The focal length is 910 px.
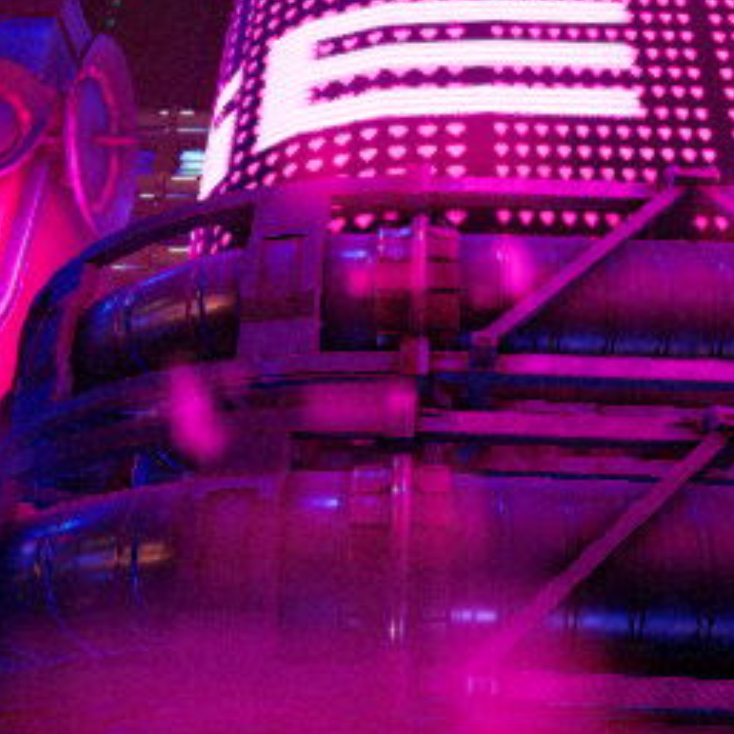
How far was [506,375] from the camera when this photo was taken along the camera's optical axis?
7714 mm

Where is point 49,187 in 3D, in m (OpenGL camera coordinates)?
(-8.58, 4.92, -24.70)

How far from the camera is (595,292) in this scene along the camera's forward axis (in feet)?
27.1

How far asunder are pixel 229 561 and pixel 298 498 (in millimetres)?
718

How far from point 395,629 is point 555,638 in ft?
4.00

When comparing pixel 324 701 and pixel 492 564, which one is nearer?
pixel 324 701

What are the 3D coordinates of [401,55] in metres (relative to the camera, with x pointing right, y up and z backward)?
(0.45, 4.02, -11.58)

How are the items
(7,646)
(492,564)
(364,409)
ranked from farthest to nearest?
(7,646)
(364,409)
(492,564)

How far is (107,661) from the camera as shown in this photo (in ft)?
30.6

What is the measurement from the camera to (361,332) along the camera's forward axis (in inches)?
332

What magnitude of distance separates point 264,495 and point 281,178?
5494 millimetres

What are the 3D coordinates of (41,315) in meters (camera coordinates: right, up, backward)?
(-3.91, 0.64, -11.02)

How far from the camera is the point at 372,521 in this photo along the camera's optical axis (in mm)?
6865

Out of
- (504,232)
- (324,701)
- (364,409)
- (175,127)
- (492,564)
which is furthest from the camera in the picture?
(175,127)

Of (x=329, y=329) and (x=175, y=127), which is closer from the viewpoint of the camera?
(x=329, y=329)

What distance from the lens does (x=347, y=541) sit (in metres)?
6.85

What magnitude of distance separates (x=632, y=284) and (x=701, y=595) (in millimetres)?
2880

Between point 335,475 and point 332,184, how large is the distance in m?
2.99

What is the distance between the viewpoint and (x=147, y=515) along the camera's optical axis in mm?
7392

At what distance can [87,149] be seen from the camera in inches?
922

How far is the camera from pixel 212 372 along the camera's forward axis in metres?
8.10

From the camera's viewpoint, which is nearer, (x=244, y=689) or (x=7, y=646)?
(x=244, y=689)

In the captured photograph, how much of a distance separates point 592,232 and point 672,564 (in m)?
4.49
